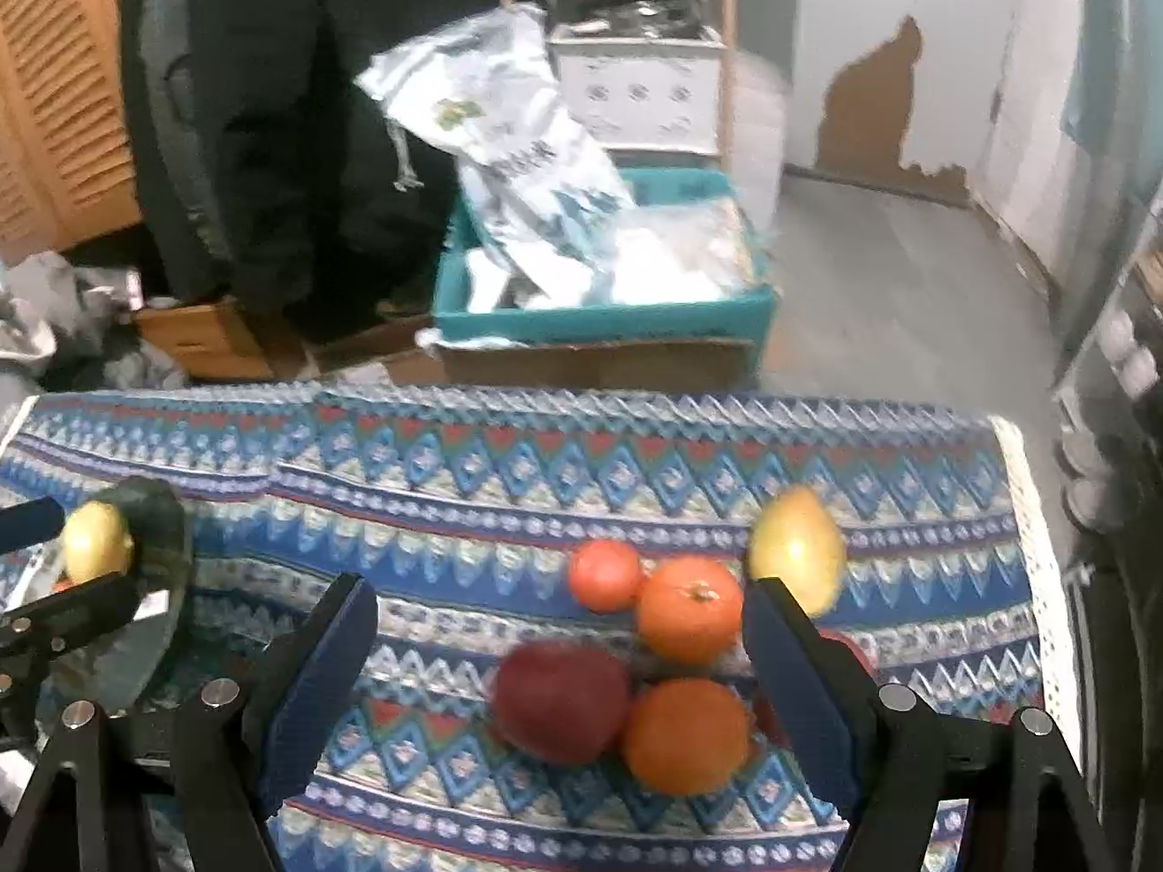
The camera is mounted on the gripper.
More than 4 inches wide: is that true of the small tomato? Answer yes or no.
no
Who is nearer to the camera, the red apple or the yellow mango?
the red apple
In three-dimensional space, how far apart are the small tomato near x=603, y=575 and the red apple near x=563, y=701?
around 3.2 inches
